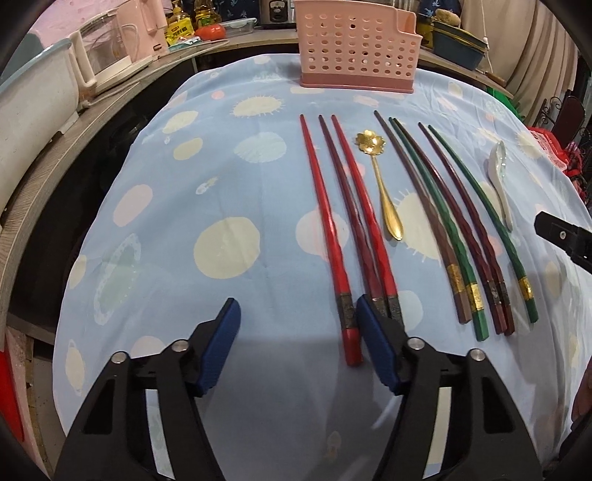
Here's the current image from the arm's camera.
[INFO] est. distance the spot at [447, 293] to the spot at [182, 277] (millimeters): 172
[INFO] the spot at [447, 293] z distance from camera (millimeters): 121
[INFO] estimated 3D distance, the spot at [310, 104] to the spot at [272, 204] (millimeters): 166
[INFO] the spot at [310, 104] z-depth (millimeters): 244
[INFO] the spot at [182, 277] z distance from camera (millimeters): 133
[INFO] lens-to-spot at [479, 305] distance (millimeters): 109
[INFO] distance from the spot at [437, 333] to the spot at [479, 305] (millimeters): 39
